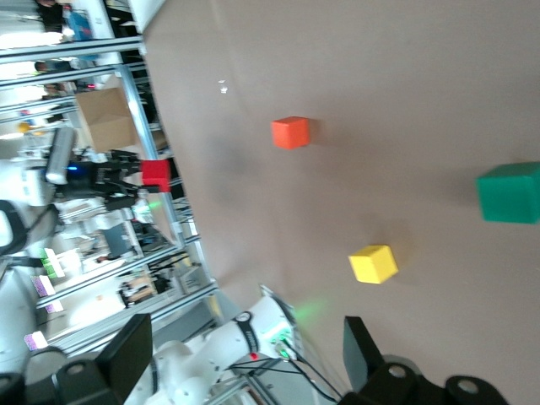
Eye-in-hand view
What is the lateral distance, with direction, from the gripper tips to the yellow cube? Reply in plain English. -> Roughly 18.1 centimeters right for the yellow cube.
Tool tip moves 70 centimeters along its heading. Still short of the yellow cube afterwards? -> Nope.
